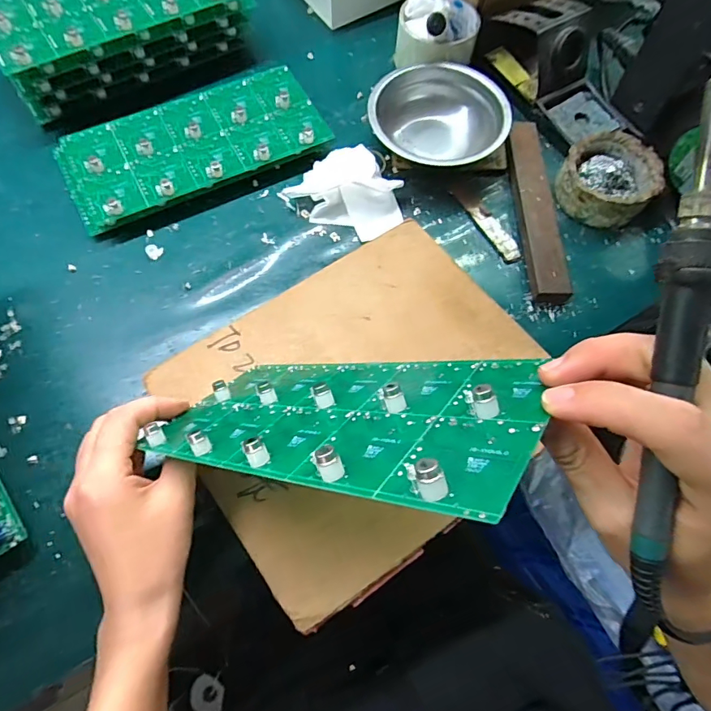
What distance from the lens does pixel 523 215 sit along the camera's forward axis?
0.431 metres

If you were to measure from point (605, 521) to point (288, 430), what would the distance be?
0.144 m

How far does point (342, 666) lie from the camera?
1.475 feet

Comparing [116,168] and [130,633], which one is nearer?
[130,633]

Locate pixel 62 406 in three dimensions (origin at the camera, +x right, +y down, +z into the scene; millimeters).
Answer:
(-223, 39, 358)

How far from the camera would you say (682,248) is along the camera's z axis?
15.6cm

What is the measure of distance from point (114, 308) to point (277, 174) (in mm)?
195

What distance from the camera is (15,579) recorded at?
311 mm

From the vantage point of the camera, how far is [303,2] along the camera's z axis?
0.560 meters

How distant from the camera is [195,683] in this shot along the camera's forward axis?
0.834 metres

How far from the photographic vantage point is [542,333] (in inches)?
15.67

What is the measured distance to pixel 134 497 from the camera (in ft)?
0.838

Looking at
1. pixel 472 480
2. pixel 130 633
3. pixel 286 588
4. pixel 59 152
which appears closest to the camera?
pixel 472 480

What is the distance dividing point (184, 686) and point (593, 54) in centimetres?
114.2

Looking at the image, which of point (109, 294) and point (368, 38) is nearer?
point (109, 294)

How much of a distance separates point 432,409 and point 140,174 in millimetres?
358

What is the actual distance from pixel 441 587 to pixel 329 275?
1.106 feet

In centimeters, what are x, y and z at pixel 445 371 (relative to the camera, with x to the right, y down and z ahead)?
(4.6, 0.8, 24.2)

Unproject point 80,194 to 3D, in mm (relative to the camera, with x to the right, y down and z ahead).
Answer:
(-240, -141, 410)

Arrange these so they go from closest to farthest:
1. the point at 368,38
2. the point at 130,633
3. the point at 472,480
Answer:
1. the point at 472,480
2. the point at 130,633
3. the point at 368,38

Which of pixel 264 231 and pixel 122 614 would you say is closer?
pixel 122 614

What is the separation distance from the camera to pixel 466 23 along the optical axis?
1.670ft

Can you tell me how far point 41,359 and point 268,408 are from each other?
0.738ft
